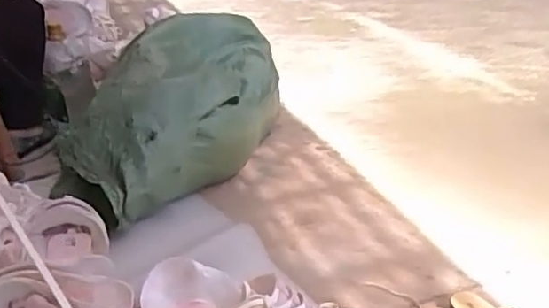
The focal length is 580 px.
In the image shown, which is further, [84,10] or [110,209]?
[84,10]

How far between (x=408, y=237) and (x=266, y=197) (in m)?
0.373

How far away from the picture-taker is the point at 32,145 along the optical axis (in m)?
1.741

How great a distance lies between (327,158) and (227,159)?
1.150ft

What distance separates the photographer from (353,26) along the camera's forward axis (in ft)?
9.183

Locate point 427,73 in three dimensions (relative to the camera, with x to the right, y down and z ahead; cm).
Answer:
(56.7, -29.7, 218.6)

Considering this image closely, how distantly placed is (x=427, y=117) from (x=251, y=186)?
68.5 centimetres

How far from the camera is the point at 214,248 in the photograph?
1254mm

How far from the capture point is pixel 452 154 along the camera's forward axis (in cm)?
161.7

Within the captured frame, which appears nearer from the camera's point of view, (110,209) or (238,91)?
(110,209)

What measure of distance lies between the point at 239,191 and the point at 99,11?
87.7cm

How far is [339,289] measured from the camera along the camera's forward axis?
1172 mm

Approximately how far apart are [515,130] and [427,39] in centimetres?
99.4

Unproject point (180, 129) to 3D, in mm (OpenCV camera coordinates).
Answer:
(-213, -54, 1321)

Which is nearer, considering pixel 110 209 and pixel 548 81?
pixel 110 209

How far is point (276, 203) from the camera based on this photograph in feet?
4.824

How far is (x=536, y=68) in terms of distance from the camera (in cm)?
227.6

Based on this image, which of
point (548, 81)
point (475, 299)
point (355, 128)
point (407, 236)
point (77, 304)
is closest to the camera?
point (77, 304)

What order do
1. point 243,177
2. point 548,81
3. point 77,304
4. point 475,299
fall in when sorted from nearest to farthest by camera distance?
point 77,304, point 475,299, point 243,177, point 548,81

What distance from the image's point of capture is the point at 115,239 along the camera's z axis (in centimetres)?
127.1

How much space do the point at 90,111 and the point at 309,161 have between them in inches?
24.01

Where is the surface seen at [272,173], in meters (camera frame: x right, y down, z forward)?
(-0.005, 0.053, 1.585)

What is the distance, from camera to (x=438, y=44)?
2632mm
